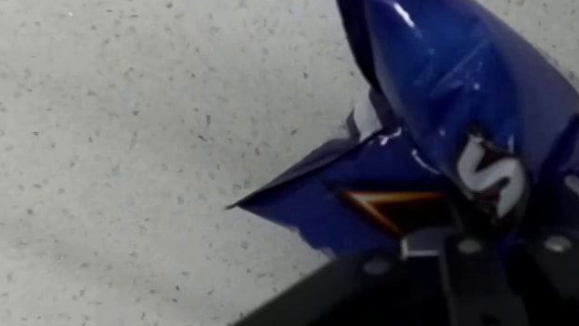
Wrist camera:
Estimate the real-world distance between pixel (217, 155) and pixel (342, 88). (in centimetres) Approximately 6.2 centimetres.
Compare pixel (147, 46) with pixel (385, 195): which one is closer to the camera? Pixel (385, 195).
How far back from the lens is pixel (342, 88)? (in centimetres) Approximately 26.8 centimetres.
